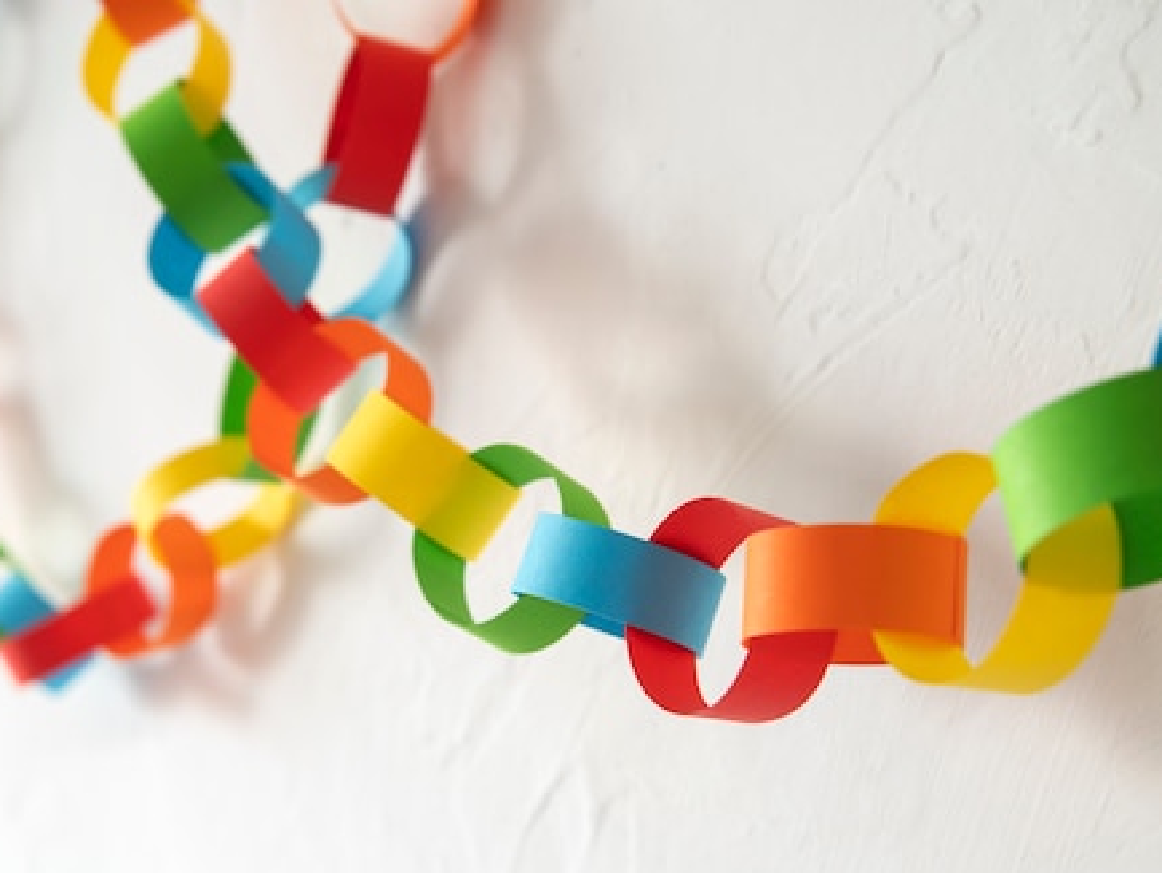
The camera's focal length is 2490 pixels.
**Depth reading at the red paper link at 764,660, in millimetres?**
683mm

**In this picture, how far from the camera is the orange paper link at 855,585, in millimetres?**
652mm

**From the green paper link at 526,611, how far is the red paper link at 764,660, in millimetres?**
85mm

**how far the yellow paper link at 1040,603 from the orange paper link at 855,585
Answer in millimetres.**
51mm

